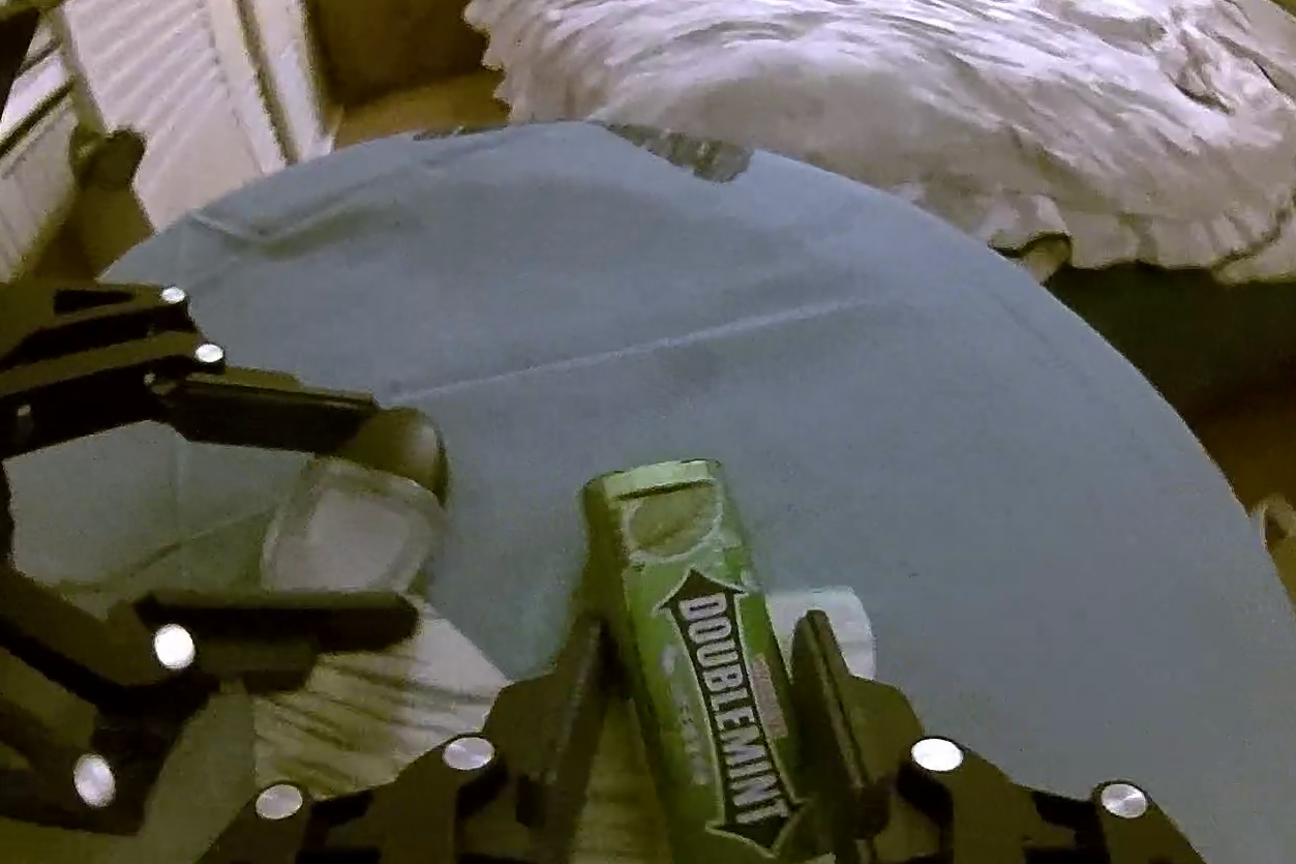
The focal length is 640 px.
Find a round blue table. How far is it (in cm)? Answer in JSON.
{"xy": [897, 413], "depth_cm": 15.8}
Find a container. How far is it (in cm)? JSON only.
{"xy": [349, 537], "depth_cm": 12.7}
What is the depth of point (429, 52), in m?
1.411
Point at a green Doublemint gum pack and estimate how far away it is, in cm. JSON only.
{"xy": [705, 661], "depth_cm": 10.6}
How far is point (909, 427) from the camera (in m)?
0.156
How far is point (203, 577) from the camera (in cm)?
13.1
